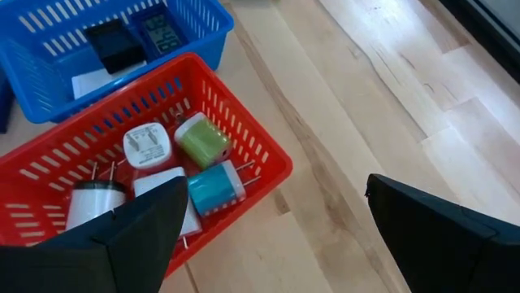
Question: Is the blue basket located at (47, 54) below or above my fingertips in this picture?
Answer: Above

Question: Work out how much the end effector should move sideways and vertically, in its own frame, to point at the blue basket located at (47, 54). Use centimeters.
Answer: Left 19.7 cm, up 5.1 cm

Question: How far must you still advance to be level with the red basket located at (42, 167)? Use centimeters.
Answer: 5.8 cm

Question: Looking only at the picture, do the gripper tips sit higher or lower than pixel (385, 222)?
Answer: Higher

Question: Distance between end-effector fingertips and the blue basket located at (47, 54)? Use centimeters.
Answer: 25.1 cm

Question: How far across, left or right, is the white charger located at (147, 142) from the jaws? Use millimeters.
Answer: Left 88 mm

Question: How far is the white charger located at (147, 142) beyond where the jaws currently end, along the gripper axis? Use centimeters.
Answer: 7.6 cm

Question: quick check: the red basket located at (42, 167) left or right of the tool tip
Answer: Left

